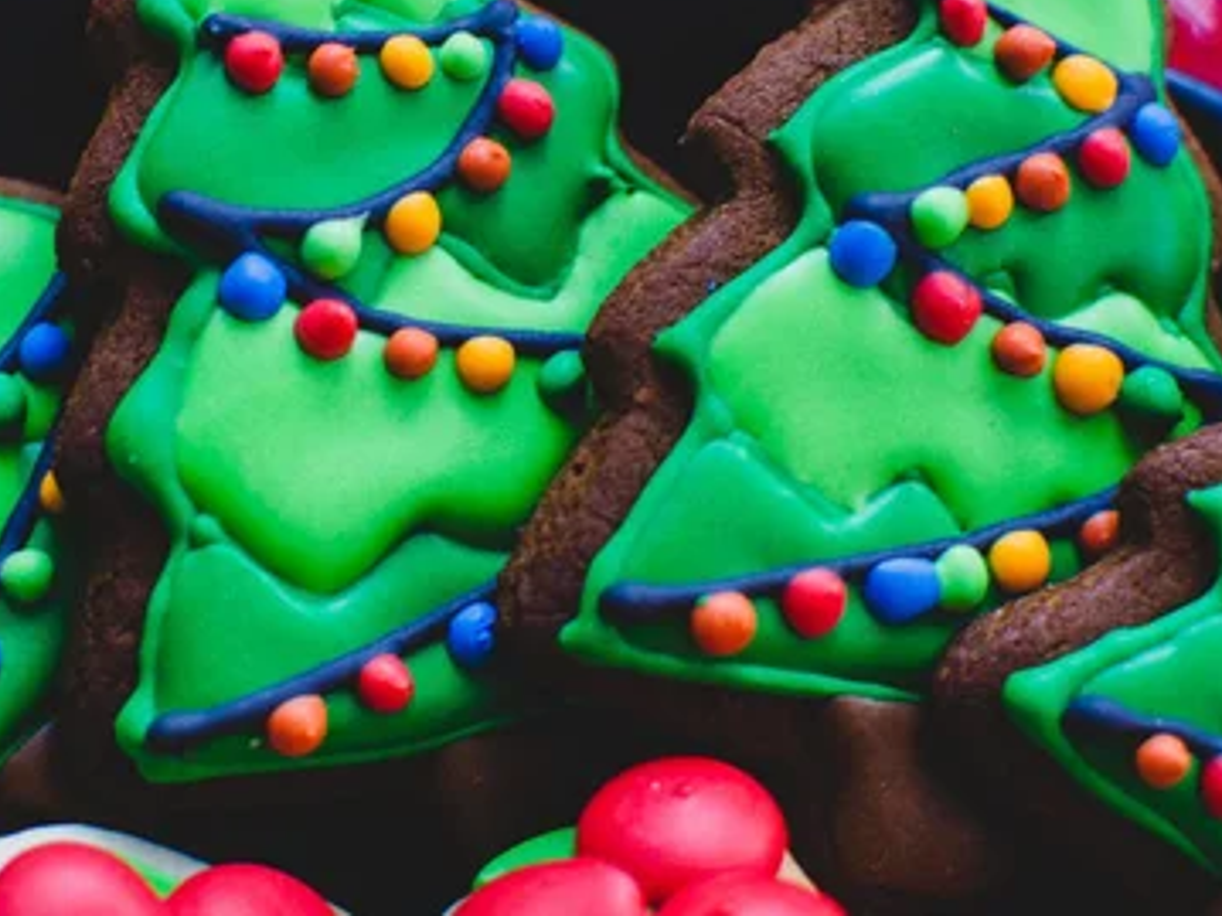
Euclidean the christmas tree cookie at [321, 297]–point [464, 321]:
0.013 meters
the red candy ball at [682, 825] distance to camera:
0.310 meters
measured depth of the christmas tree cookie at [321, 297]:
0.325 meters
depth of the gingerbread cookie at [900, 318]:
0.322 meters
camera range to point [464, 321]:
0.329 meters
point [791, 624] distance from viewpoint:
0.315 meters
